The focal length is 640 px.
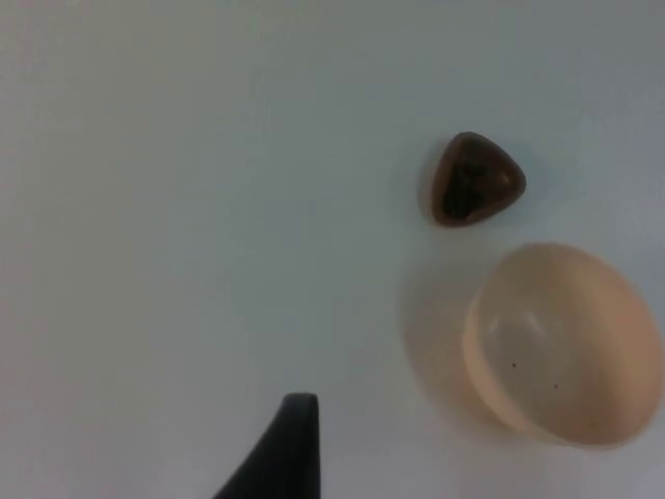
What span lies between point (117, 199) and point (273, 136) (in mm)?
136

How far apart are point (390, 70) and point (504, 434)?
1.107 feet

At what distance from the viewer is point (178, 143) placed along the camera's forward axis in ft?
1.628

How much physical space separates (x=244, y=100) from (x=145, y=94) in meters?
0.078

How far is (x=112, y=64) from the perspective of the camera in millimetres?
512

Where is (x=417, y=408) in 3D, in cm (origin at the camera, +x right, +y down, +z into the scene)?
(5.8, 10.5, 45.6)

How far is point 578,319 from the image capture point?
49.8 centimetres

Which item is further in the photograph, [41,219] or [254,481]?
[41,219]

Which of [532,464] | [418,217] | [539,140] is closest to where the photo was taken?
[532,464]

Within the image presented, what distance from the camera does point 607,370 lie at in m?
0.479

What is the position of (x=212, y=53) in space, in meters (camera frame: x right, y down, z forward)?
(-0.105, -0.176, 0.545)

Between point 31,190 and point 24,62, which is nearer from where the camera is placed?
point 31,190

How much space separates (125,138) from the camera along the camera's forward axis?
0.485 metres

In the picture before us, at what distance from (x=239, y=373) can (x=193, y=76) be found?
254 mm

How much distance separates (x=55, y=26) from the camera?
1.682 ft

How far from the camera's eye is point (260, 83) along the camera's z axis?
1.788 ft

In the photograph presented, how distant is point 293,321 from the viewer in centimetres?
45.8

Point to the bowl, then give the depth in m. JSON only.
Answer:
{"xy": [566, 343], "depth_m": 0.505}
